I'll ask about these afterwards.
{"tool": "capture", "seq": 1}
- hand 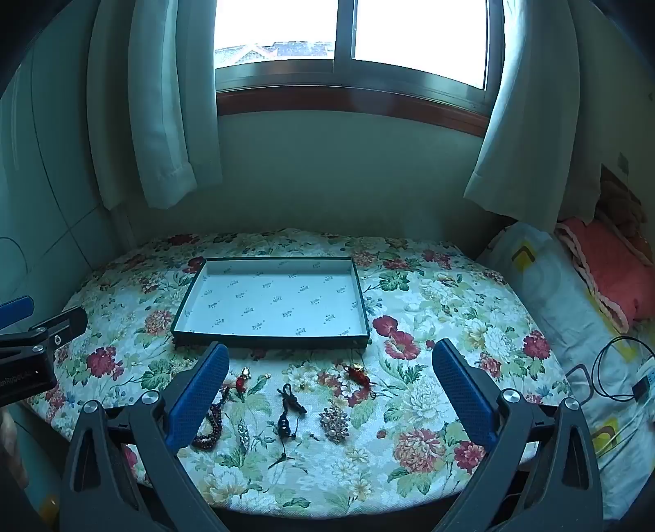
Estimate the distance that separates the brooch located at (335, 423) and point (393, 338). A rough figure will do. About 18 centimetres.
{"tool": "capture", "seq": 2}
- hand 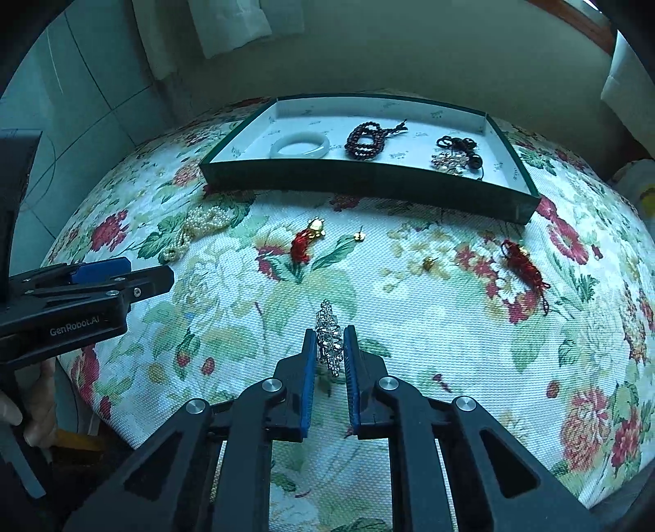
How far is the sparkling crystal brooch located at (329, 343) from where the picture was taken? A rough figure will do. Looks like 12 centimetres.
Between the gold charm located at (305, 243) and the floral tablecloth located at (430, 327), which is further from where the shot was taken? Probably the gold charm.
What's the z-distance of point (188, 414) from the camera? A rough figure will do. Looks like 6 centimetres.
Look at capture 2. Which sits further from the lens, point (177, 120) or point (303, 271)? Point (177, 120), by depth.
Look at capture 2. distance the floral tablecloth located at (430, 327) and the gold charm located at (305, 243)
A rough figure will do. Roughly 10 centimetres.
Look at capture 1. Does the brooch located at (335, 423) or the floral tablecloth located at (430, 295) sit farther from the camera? The floral tablecloth is the farther one.
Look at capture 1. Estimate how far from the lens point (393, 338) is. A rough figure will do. 41 centimetres or so.
